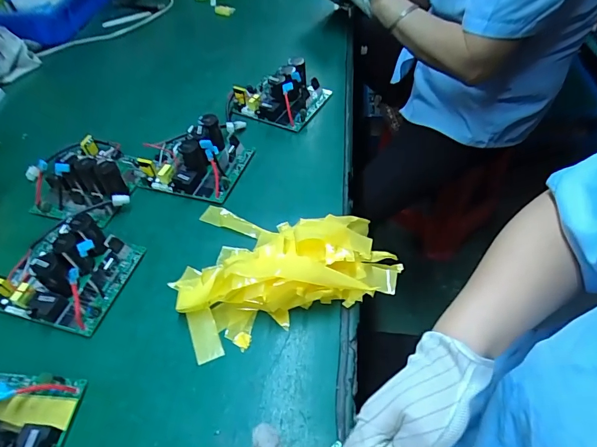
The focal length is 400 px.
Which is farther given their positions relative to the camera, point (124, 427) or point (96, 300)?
point (96, 300)

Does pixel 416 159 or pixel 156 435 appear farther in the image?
pixel 416 159

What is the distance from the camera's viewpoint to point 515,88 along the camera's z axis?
2.646 ft

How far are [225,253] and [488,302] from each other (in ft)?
0.988

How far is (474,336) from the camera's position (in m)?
0.314

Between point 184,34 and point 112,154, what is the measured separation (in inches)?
19.55

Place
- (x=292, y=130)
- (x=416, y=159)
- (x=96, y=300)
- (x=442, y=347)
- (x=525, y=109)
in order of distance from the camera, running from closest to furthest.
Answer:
(x=442, y=347)
(x=96, y=300)
(x=292, y=130)
(x=525, y=109)
(x=416, y=159)

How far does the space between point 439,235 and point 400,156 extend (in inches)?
20.40

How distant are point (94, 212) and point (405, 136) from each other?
0.670m

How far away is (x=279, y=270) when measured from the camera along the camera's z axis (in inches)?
15.76

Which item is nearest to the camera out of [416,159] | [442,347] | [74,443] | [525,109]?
[442,347]

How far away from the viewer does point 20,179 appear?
2.012ft

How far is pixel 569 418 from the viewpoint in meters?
0.221

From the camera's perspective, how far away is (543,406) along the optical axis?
245 millimetres

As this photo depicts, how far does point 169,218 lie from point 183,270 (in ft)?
0.293

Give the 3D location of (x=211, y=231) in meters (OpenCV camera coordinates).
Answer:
(-0.114, 0.011, 0.518)

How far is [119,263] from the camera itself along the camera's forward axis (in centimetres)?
48.4

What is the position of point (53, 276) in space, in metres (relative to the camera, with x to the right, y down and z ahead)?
(-0.269, 0.058, 0.437)

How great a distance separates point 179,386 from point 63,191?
0.348m

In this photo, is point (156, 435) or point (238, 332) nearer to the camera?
point (156, 435)

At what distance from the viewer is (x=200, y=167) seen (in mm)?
567

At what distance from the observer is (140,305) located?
46.1 centimetres

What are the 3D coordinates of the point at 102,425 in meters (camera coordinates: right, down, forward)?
(-0.185, 0.191, 0.376)
